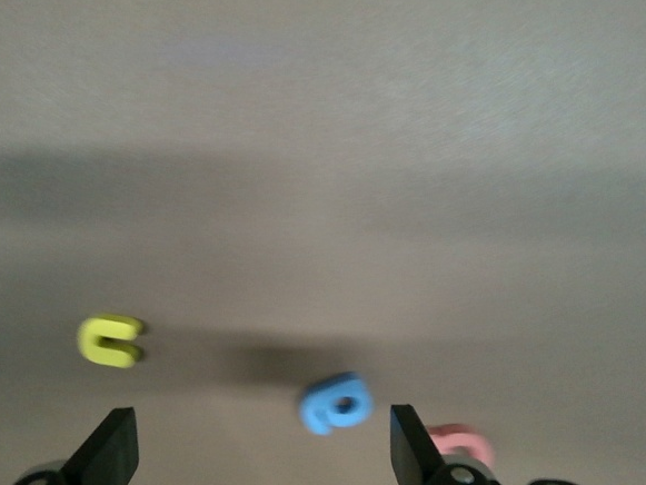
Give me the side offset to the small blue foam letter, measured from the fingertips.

Maybe 1.3 inches right.

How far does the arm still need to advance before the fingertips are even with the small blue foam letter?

About 1.9 inches along the axis.

